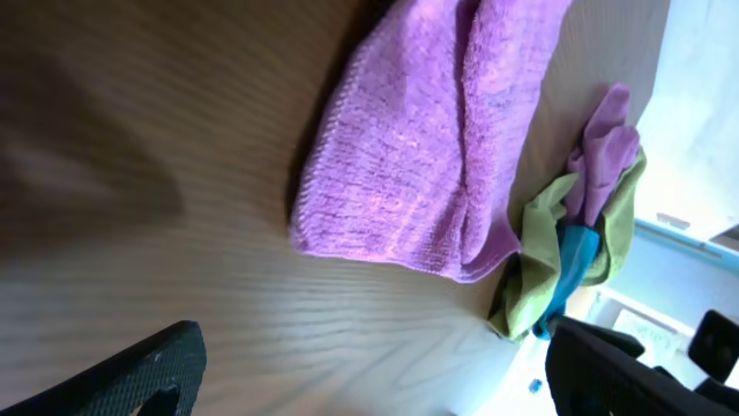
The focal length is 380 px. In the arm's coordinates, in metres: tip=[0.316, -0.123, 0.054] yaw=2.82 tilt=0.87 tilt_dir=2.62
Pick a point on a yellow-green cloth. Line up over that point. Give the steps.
Yellow-green cloth: at (529, 288)
Where the gripper would land: (227, 234)
Offset right in the image: about 0.295 m
Offset up in the image: about -0.230 m
Image right, in the arm's axes = (cos(yaw), sin(yaw)) = (cos(2.82), sin(2.82)) = (-0.949, 0.316)
Image up, in the arm's axes = (-sin(yaw), cos(yaw)) = (-0.316, -0.949)
Move = offset right * image right + offset up * image up = 0.295 * (-0.949, 0.316) + (-0.230) * (-0.316, -0.949) = (-0.207, 0.311) m
New position = tip + move = (0.316, -0.123) + (-0.207, 0.311) = (0.109, 0.188) m
Length of the move = sqrt((-0.207)^2 + 0.311^2) = 0.374 m
Lined up to begin with (within 0.02 m)? 0.374 >= 0.02, so no
